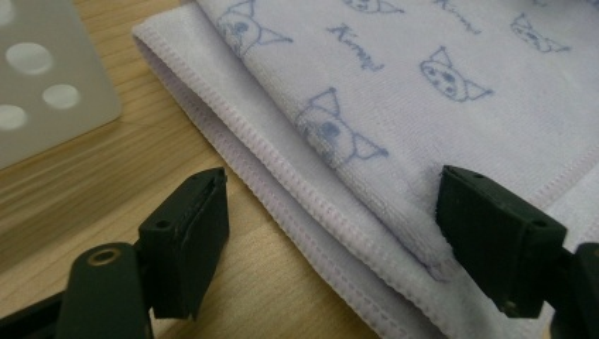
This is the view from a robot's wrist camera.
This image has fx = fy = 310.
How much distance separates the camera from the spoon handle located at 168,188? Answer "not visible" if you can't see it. not visible
how far away is the spot at pixel 399,67 from the camera in this shot ~0.100 metres.
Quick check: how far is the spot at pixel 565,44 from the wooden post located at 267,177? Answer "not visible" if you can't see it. not visible
Need depth of the spot at pixel 423,86 from the camera. ~0.099 metres.
